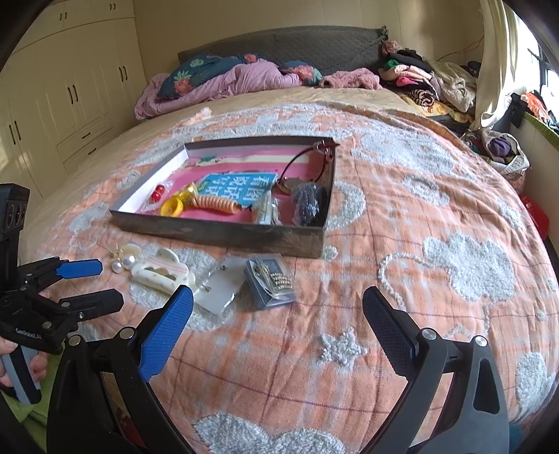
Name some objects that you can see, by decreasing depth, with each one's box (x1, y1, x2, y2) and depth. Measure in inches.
1. purple blanket: [135, 59, 303, 120]; 47.8 in
2. clear plastic bag: [140, 181, 173, 213]; 11.7 in
3. blue printed card: [197, 172, 278, 208]; 11.6 in
4. yellow tape roll: [160, 197, 184, 217]; 10.9 in
5. clear plastic bag: [291, 182, 326, 226]; 8.4 in
6. pearl hair tie: [110, 243, 141, 274]; 8.3 in
7. clear plastic bag: [194, 255, 246, 318]; 7.4 in
8. white hair claw clip: [131, 248, 195, 295]; 7.3 in

